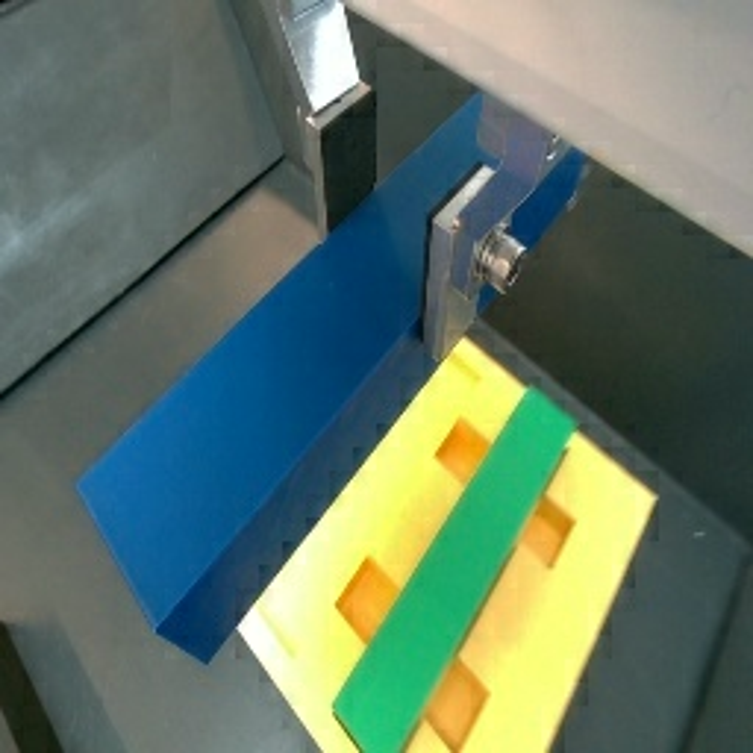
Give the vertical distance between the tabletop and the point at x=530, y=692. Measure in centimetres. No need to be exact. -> Its height is 5 centimetres.
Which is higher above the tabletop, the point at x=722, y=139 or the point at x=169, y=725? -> It's the point at x=722, y=139.
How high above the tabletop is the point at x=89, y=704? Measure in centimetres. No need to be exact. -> Its height is 0 centimetres.
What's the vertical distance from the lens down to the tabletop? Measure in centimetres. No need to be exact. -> The camera is at 35 centimetres.
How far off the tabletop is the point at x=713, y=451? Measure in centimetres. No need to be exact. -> Its height is 4 centimetres.
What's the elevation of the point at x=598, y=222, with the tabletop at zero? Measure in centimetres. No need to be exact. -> Its height is 13 centimetres.
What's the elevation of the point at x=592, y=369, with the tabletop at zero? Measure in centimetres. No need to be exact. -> Its height is 4 centimetres.
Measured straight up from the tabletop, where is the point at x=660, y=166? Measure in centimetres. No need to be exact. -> It's 31 centimetres up.
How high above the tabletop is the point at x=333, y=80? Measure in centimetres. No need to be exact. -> It's 28 centimetres up.
